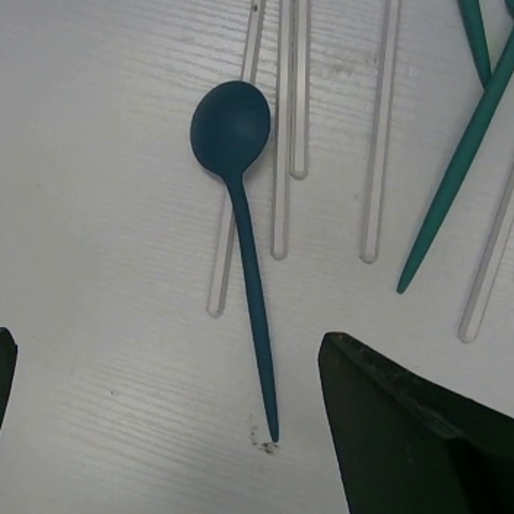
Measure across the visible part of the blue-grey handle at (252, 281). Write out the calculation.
Physical size ≈ 12.7 cm
Opposite edges: (236, 183), (278, 440)
Size in pixels = √((278 − 236)² + (440 − 183)²) = 260 px
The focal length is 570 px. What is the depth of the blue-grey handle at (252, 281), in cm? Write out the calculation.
Depth = focal length × physical size ÷ size in pixels = 570 × 12.7 ÷ 260 = 27.8 cm
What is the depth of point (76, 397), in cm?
30.0
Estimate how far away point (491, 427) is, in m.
0.08
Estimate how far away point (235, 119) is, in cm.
25.6
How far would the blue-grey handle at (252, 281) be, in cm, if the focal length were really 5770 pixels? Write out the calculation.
Depth = focal length × physical size ÷ size in pixels = 5770 × 12.7 ÷ 260 = 281.8 cm
